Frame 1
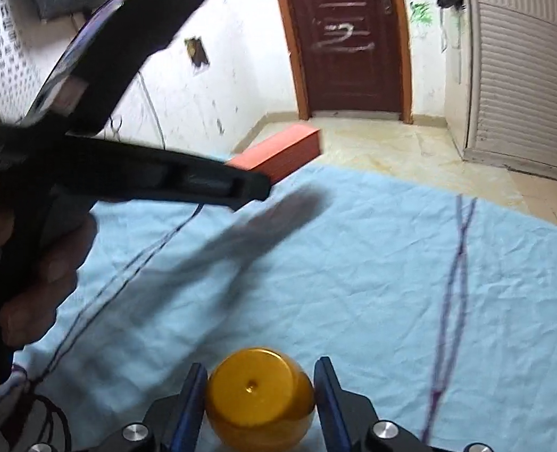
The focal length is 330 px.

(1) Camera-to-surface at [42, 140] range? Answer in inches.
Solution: 3.3 inches, roughly.
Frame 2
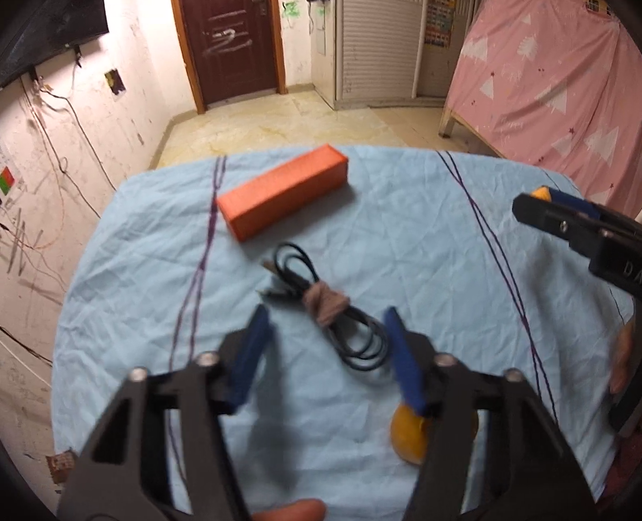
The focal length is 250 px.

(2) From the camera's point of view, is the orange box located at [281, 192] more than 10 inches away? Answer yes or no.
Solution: No.
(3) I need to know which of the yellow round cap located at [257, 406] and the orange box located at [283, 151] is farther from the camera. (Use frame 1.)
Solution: My answer is the orange box.
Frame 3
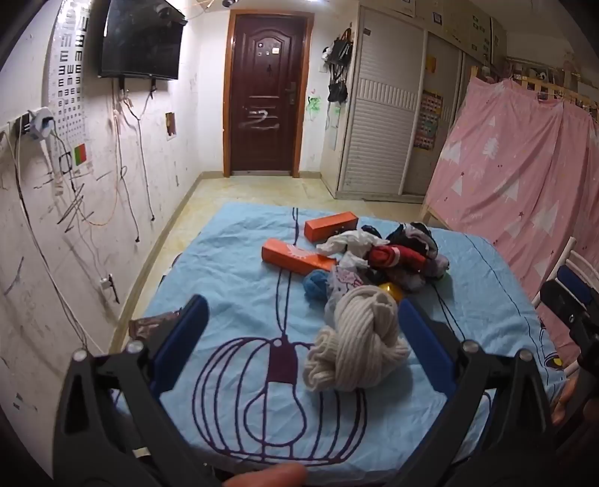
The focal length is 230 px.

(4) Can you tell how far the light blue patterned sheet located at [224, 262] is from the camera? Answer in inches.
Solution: 11.2 inches or so.
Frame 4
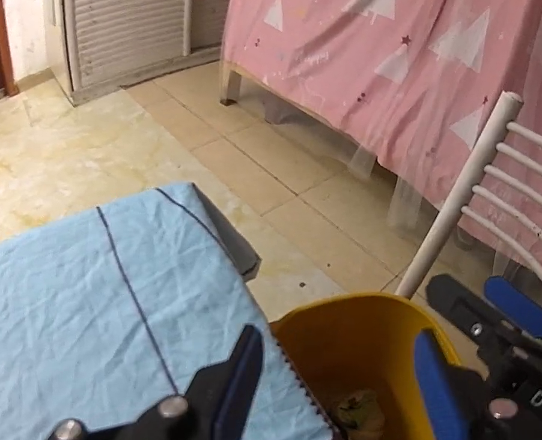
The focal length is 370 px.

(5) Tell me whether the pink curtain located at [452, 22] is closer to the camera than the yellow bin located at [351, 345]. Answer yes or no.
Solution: No.
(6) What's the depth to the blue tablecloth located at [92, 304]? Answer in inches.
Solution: Close to 9.4 inches.
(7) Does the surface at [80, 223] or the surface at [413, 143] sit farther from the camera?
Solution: Probably the surface at [413, 143].
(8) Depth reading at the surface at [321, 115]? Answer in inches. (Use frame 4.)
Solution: The depth is 56.3 inches.
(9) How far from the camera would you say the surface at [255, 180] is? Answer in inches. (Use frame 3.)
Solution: About 101.5 inches.
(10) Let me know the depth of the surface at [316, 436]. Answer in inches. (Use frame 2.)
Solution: Maybe 3.7 inches.
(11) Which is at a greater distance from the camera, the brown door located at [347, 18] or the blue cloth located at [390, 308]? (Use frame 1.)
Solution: Looks like the brown door.
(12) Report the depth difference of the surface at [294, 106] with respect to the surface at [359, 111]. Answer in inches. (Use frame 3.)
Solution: About 18.2 inches.
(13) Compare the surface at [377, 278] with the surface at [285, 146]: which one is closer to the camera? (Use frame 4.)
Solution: The surface at [377, 278] is nearer the lens.
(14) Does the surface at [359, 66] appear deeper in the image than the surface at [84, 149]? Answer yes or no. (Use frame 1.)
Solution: Yes.
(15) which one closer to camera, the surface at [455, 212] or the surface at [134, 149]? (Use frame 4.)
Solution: The surface at [455, 212] is closer to the camera.
